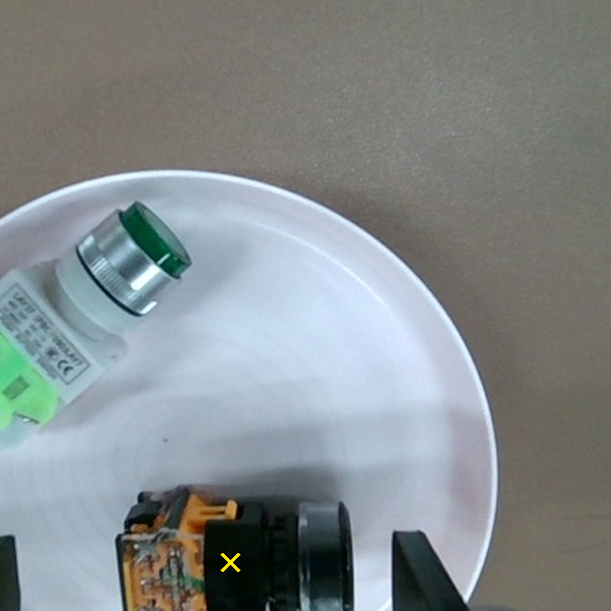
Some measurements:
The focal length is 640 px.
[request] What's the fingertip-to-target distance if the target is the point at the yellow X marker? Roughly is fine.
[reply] 0.02 m
